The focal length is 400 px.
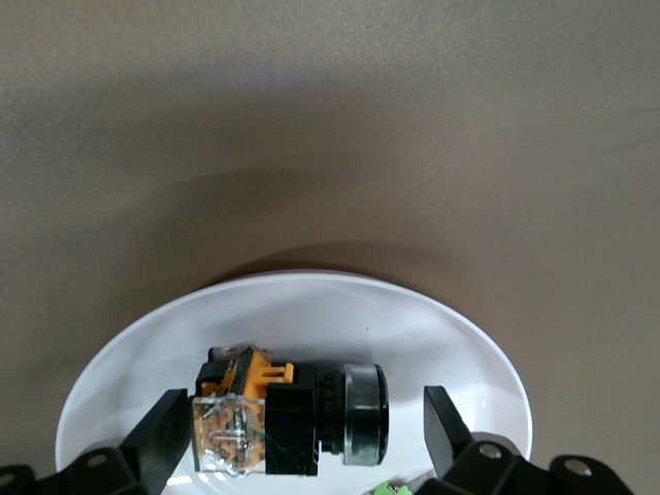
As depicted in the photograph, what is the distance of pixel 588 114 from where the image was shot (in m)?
0.129

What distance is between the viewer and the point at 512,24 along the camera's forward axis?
117mm

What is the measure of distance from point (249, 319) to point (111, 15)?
10.1cm

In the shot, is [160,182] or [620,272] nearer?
[160,182]

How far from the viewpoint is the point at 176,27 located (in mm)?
111

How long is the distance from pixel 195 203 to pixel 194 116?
0.028 metres

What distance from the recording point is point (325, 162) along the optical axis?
0.130m

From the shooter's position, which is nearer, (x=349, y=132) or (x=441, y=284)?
(x=349, y=132)

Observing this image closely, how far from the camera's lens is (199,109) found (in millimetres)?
121

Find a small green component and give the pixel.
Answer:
[390, 491]

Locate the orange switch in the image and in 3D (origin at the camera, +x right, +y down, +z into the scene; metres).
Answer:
(278, 417), at (-0.018, 0.055, 0.131)

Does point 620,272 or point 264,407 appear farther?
point 620,272

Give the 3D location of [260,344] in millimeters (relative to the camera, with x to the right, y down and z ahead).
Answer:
(-27, 36, 151)

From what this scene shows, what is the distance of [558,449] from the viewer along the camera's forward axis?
0.631 ft

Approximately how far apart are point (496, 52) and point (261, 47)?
7.0 cm

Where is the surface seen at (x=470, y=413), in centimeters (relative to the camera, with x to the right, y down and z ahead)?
(6.0, 7.0, 17.0)

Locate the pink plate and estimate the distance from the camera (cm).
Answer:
(310, 308), 14.4 cm

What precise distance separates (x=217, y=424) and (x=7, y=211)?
0.318 ft

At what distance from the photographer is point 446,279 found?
15.0cm

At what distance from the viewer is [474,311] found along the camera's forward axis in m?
0.157
